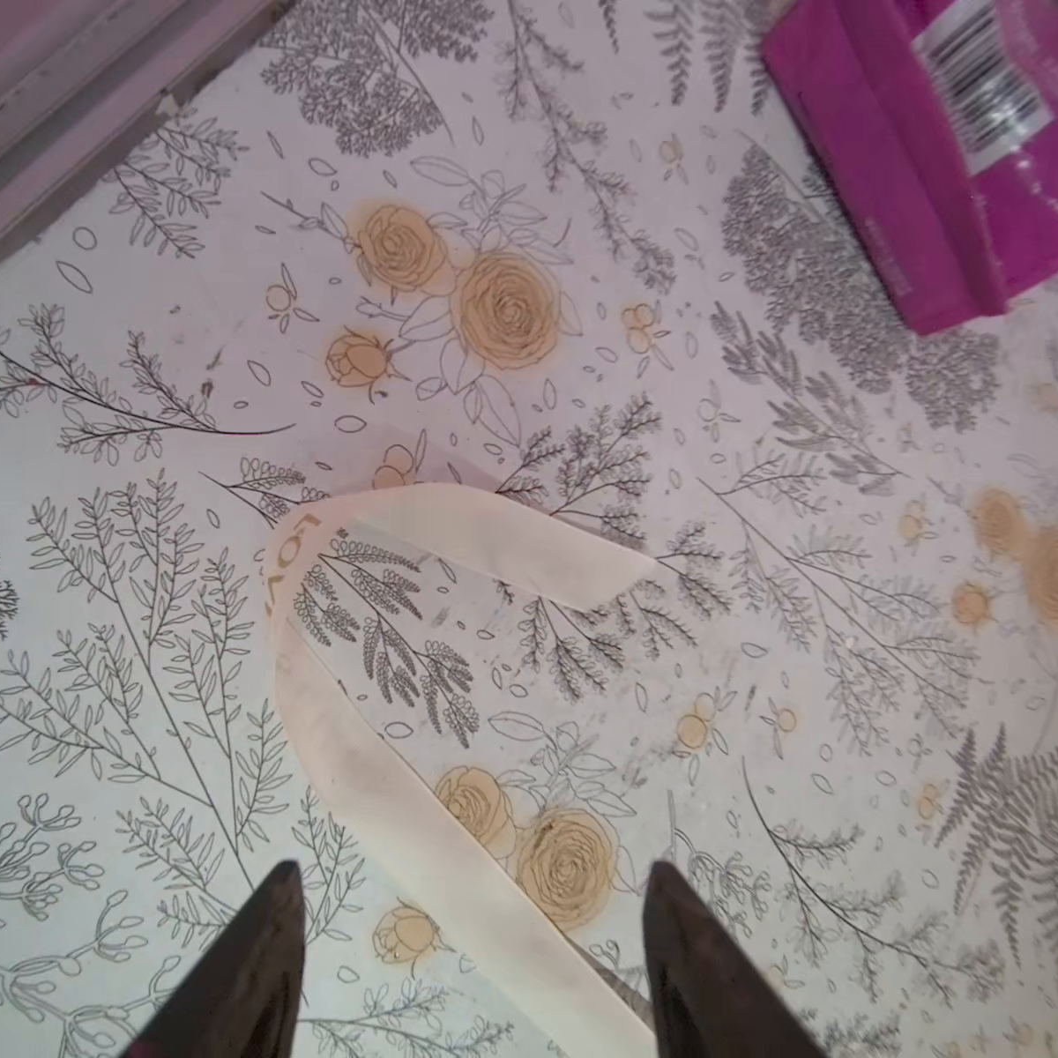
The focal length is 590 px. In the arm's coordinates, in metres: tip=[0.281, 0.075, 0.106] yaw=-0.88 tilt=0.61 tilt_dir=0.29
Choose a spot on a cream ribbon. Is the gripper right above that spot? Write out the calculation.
Cream ribbon: pixel (458, 523)
Going straight down, the gripper lands at: (390, 753)
Offset right in the picture: about 0.021 m
Offset up in the picture: about 0.069 m
Picture right, in the arm's axes = (cos(yaw), sin(yaw)) = (cos(-0.88), sin(-0.88)) = (0.637, -0.771)
Picture up, in the arm's axes = (-sin(yaw), cos(yaw)) = (0.771, 0.637)
Move = offset right * picture right + offset up * picture up = 0.021 * (0.637, -0.771) + 0.069 * (0.771, 0.637) = (0.067, 0.028) m
Target = tip + move = (0.281, 0.075) + (0.067, 0.028) = (0.348, 0.103) m
Distance to move = sqrt(0.067^2 + 0.028^2) = 0.073 m
Lined up (within 0.02 m)? 0.073 >= 0.02, so no
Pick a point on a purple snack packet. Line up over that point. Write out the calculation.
Purple snack packet: pixel (992, 119)
Going straight down, the gripper lands at: (390, 753)
Offset right in the picture: about 0.186 m
Offset up in the picture: about 0.191 m
Picture right, in the arm's axes = (cos(yaw), sin(yaw)) = (cos(-0.88), sin(-0.88)) = (0.637, -0.771)
Picture up, in the arm's axes = (-sin(yaw), cos(yaw)) = (0.771, 0.637)
Move = offset right * picture right + offset up * picture up = 0.186 * (0.637, -0.771) + 0.191 * (0.771, 0.637) = (0.266, -0.022) m
Target = tip + move = (0.281, 0.075) + (0.266, -0.022) = (0.547, 0.053) m
Distance to move = sqrt(0.266^2 + (-0.022)^2) = 0.267 m
Already lined up (within 0.02 m)? 0.267 >= 0.02, so no
